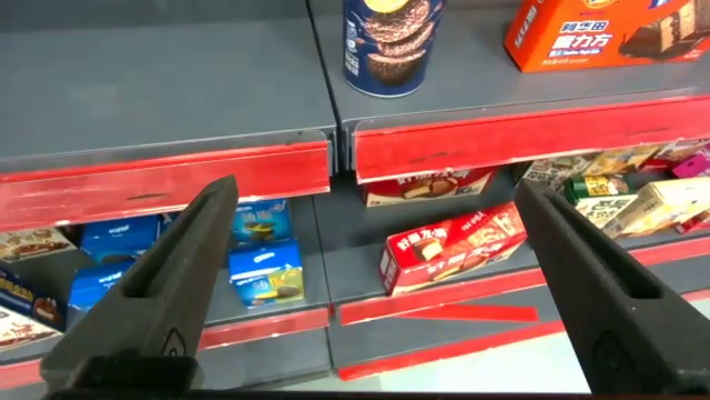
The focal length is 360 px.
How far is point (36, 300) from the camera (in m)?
0.484
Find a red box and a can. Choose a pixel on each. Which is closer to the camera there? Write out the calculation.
Red box: at (447, 248), depth ~ 56.8 cm
Can: at (391, 27), depth ~ 26.0 cm
Compare the depths: 26.0 < 56.8
Closer: can
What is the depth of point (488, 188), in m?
0.770
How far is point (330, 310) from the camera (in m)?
0.645
